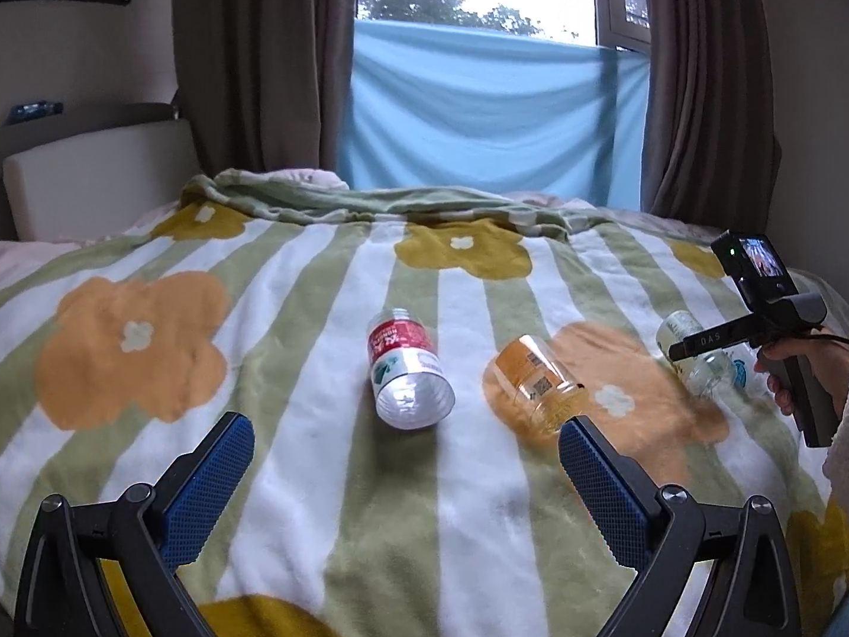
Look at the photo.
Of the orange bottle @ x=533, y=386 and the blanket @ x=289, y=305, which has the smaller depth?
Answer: The orange bottle
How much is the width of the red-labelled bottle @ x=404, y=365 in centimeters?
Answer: Roughly 6.0 cm
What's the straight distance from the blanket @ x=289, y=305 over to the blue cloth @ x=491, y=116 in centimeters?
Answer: Roughly 95.4 cm
